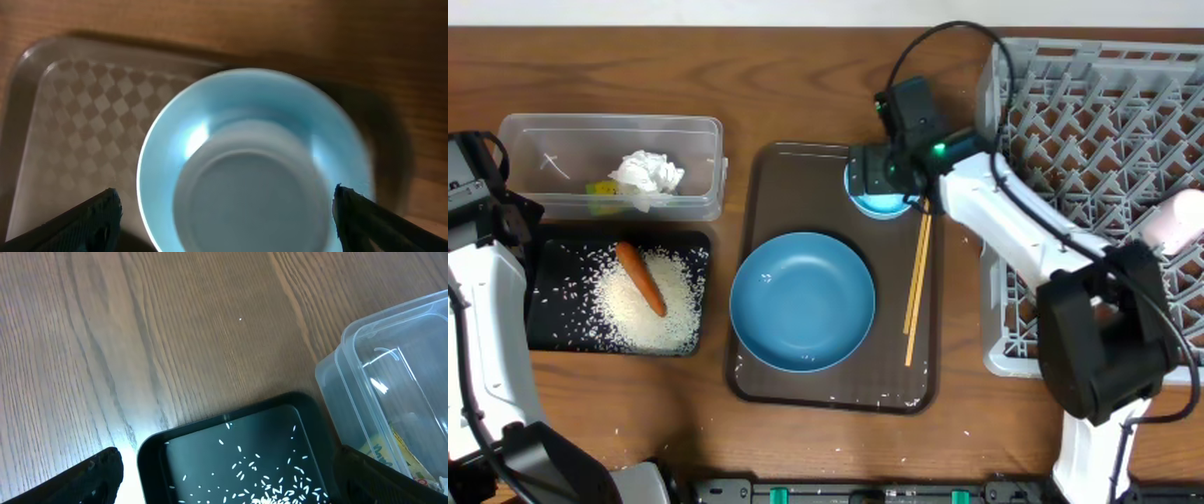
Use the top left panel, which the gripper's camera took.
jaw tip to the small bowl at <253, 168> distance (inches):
2.5
